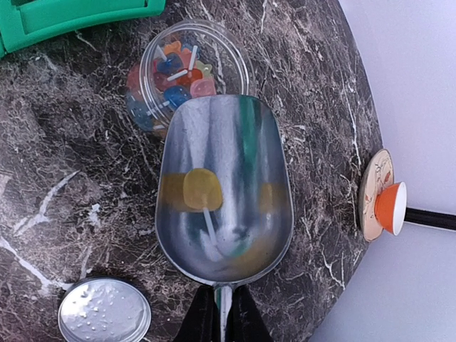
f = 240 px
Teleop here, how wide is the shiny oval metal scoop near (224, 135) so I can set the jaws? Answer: 5.6 centimeters
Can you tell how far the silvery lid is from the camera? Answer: 17.4 centimeters
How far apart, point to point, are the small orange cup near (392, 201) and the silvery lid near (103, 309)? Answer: 51.0 centimeters
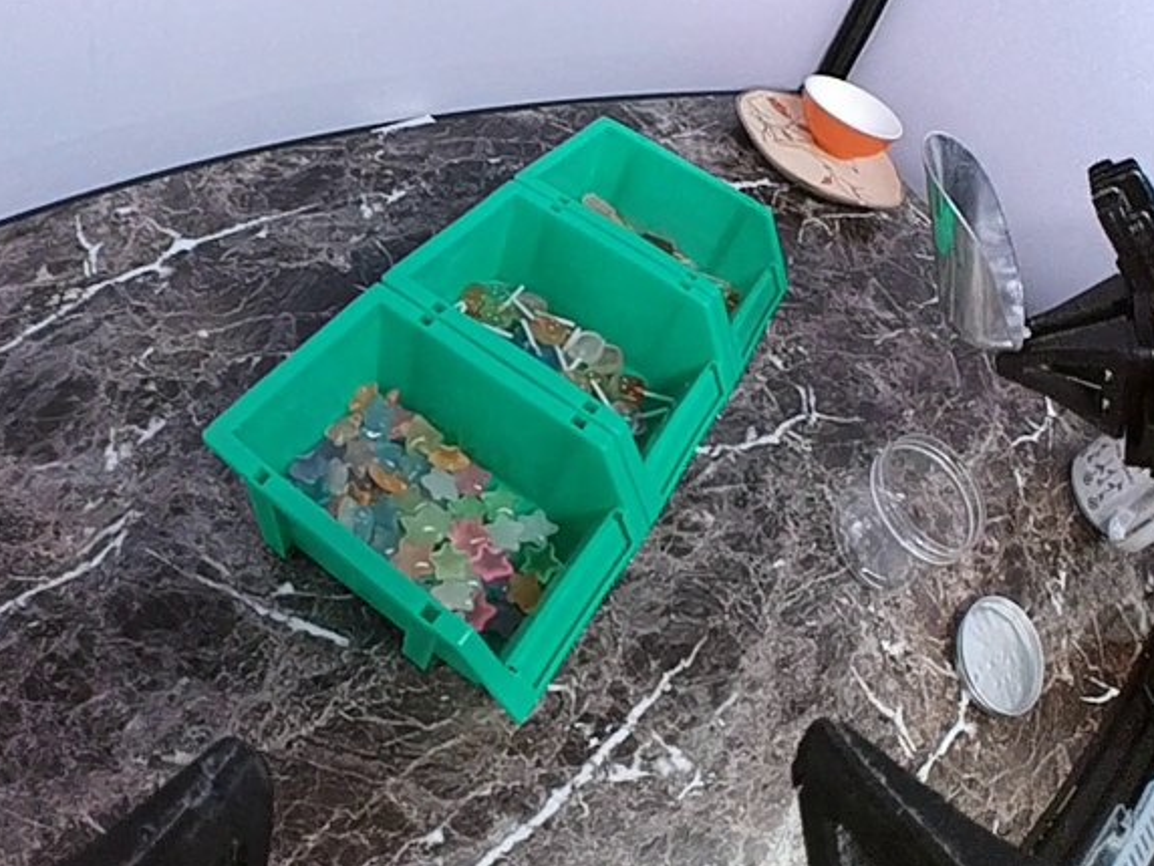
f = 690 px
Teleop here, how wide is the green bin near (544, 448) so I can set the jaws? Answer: 12.6 centimeters
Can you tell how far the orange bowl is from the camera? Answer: 60.1 centimeters
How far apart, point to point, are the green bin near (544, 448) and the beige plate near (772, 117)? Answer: 54.8 centimeters
